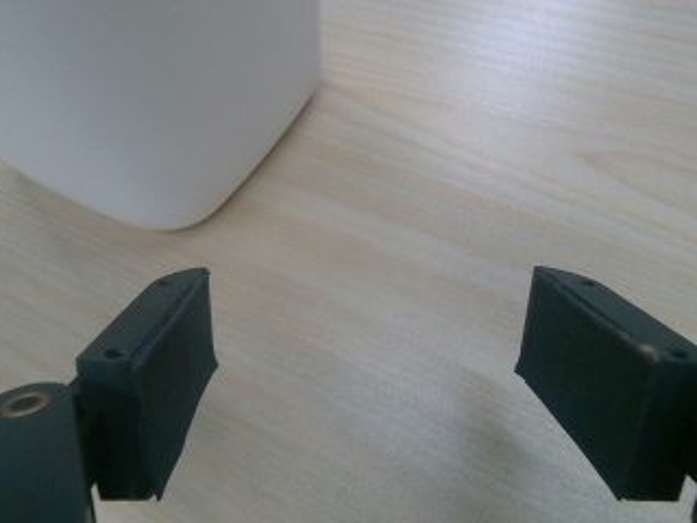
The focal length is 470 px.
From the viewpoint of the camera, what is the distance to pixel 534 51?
0.198 metres

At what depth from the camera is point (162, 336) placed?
7.2 centimetres

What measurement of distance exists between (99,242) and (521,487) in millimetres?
145

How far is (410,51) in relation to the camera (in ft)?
0.656

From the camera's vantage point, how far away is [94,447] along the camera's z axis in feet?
0.210

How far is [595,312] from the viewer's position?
0.080 meters

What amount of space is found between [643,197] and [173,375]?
155mm

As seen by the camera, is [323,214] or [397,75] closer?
[323,214]

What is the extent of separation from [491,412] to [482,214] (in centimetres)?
6.4

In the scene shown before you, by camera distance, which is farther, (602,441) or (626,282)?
(626,282)

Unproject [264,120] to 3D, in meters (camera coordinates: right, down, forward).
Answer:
(-0.028, -0.047, 0.157)

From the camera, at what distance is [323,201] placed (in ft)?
0.528

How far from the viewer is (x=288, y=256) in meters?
0.151

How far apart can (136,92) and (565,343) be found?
108 millimetres

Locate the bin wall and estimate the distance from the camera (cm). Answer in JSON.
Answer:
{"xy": [114, 99], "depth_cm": 10.8}

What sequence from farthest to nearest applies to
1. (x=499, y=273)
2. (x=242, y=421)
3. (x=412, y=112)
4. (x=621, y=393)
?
(x=412, y=112)
(x=499, y=273)
(x=242, y=421)
(x=621, y=393)

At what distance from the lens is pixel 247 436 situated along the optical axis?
12.3 centimetres

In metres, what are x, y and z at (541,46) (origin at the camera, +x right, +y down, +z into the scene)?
(0.079, -0.088, 0.199)
